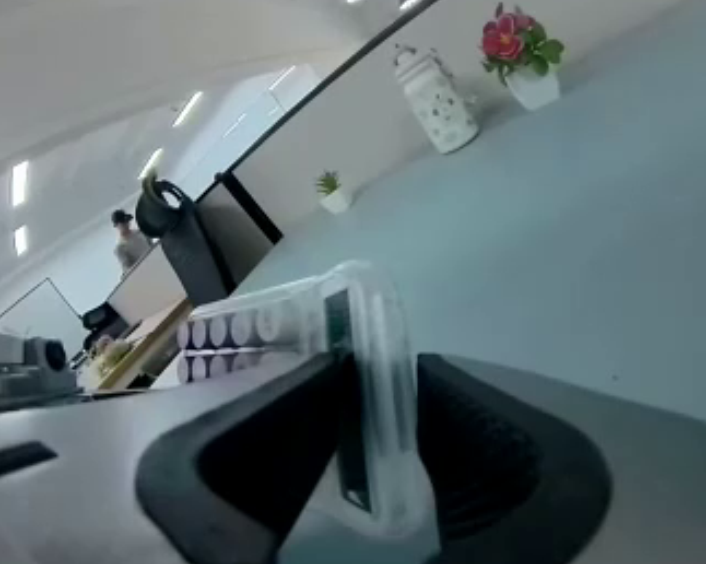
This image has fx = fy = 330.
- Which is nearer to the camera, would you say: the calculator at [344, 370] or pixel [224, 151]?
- Going with the calculator at [344, 370].
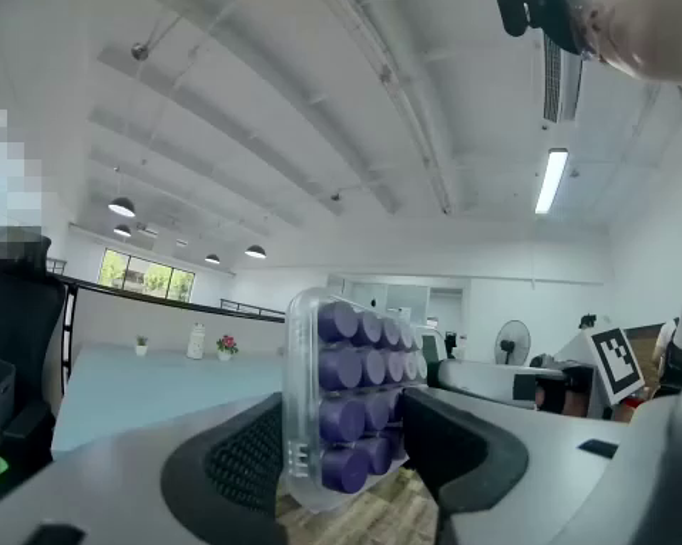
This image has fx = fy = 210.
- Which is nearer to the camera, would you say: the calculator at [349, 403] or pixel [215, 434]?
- Going with pixel [215, 434].
